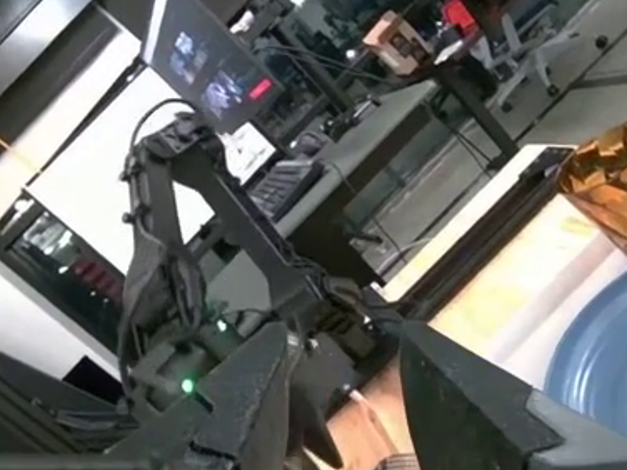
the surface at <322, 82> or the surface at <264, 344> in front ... surface at <264, 344>
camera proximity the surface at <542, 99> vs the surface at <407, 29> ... surface at <407, 29>
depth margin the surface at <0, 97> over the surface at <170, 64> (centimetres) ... 165
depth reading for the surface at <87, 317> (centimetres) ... 335
